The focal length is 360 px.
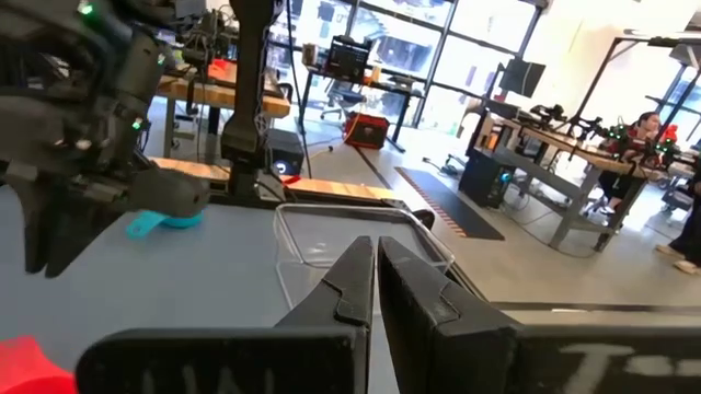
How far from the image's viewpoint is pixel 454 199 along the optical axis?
12.704 feet

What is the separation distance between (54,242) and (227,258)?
1.011ft

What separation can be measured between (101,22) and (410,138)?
201.37 inches

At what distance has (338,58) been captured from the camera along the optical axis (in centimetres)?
419.9

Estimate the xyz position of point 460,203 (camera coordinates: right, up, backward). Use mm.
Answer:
(1202, -64, -3851)

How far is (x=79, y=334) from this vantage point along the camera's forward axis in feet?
1.26

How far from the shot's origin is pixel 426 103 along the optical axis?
504.1cm

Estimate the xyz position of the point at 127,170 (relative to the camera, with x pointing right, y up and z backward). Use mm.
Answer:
(-168, 20, -269)

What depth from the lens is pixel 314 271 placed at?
586 mm

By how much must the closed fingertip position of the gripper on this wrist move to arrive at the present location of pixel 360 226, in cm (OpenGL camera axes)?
(1.5, -4.4, -66.3)

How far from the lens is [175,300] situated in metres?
0.47

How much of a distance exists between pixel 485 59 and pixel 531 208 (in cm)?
227.1

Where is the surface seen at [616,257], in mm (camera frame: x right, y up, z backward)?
(2659, -604, -3513)

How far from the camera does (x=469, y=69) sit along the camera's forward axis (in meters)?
4.98

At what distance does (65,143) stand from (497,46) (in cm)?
558.7

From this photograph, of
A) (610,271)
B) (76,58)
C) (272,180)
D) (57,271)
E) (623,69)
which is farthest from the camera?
(623,69)

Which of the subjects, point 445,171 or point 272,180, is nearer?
point 272,180

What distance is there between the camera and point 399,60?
15.722 ft

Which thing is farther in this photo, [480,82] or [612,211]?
[480,82]

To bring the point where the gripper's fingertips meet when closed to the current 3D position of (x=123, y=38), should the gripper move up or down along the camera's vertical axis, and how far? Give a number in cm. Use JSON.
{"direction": "up", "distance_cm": 13.3}

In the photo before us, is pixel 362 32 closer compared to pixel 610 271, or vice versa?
pixel 610 271

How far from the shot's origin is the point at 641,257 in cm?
367.6

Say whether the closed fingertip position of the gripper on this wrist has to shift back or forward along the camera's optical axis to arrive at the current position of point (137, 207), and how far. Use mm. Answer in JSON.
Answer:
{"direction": "forward", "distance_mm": 158}

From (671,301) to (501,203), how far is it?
5.376ft

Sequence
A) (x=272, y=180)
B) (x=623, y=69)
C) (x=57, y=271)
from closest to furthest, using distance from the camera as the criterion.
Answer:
1. (x=57, y=271)
2. (x=272, y=180)
3. (x=623, y=69)

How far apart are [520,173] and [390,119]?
1851 millimetres

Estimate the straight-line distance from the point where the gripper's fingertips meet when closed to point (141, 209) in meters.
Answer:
0.23
